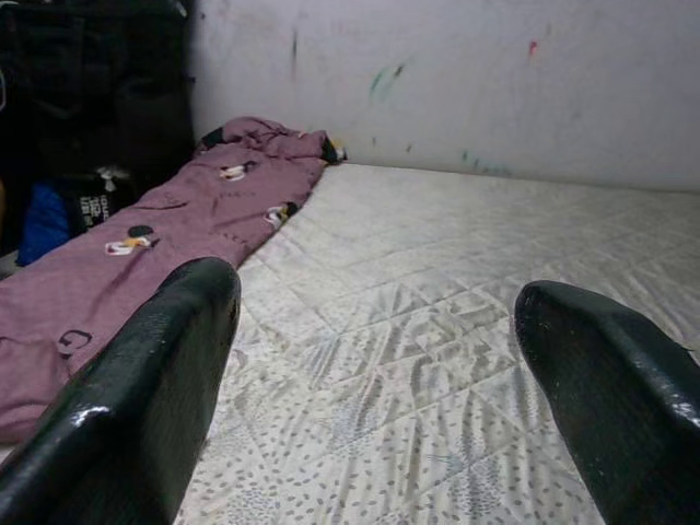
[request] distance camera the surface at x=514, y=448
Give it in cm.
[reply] That's 52.6 cm.
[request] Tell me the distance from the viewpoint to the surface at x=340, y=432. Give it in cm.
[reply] Around 54.6 cm.
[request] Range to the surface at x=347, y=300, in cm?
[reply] Around 79.8 cm.
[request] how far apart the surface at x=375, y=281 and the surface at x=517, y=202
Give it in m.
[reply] approx 0.586 m
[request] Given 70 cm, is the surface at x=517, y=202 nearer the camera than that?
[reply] No.
